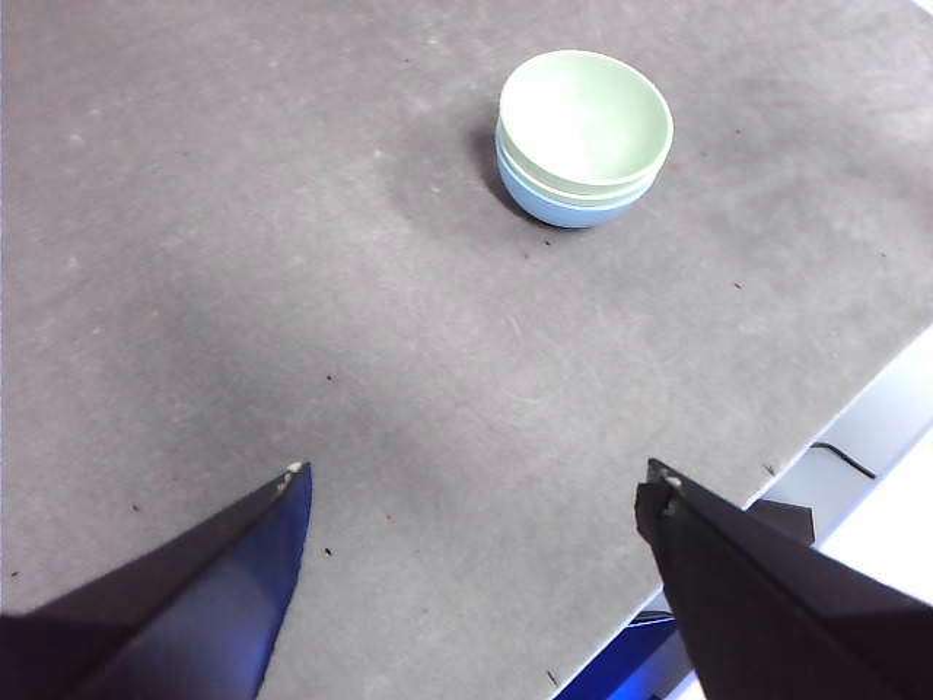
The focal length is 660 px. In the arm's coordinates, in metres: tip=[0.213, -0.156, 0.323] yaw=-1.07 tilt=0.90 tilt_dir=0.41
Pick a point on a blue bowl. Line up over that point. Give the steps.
Blue bowl: pixel (561, 215)
Going straight down, the gripper lands at: (424, 662)
Gap right in the image ~ 0.101 m
Gap up in the image ~ 0.331 m
Image right, in the arm's axes = (cos(yaw), sin(yaw)) = (cos(-1.07), sin(-1.07)) = (0.480, -0.877)
Image up, in the arm's axes = (-sin(yaw), cos(yaw)) = (0.877, 0.480)
Move = gap right * image right + gap up * image up = 0.101 * (0.480, -0.877) + 0.331 * (0.877, 0.480) = (0.339, 0.070) m
Target = tip + move = (0.213, -0.156) + (0.339, 0.070) = (0.552, -0.086) m
Length of the move = sqrt(0.339**2 + 0.070**2) = 0.346 m
Lined up already (within 0.02 m)? 0.346 >= 0.02, so no
